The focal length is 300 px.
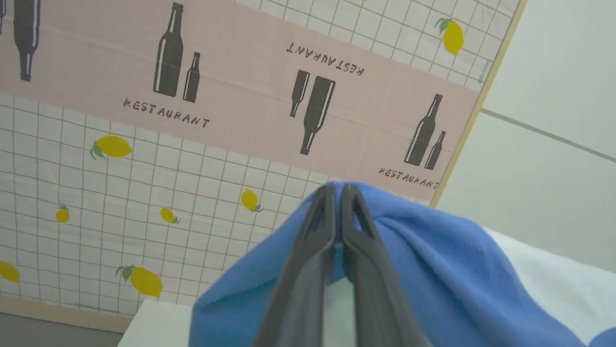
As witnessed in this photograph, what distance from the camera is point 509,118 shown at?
928 mm

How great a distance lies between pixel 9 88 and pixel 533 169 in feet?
4.81

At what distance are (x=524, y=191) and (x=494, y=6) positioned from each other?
0.69 meters

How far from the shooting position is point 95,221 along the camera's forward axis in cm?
72.0

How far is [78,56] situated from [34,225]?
16.51 inches

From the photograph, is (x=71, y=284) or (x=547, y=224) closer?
(x=71, y=284)

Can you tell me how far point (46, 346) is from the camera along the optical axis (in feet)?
2.52

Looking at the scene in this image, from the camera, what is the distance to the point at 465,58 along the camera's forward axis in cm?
67.3

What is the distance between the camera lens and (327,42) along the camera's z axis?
2.076ft

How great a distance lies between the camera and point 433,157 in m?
0.74

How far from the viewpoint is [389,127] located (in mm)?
709

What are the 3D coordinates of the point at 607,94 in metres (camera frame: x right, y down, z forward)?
(1.035, -0.276, 0.935)

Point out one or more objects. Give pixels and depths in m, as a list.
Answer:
- patterned wall [230,88]: 0.644 m

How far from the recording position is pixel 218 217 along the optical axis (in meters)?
0.74

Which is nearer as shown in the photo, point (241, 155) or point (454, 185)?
point (241, 155)

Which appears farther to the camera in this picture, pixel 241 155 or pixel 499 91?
pixel 499 91

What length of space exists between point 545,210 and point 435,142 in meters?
0.71

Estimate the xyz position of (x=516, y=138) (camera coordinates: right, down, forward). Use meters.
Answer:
(0.699, -0.119, 0.951)
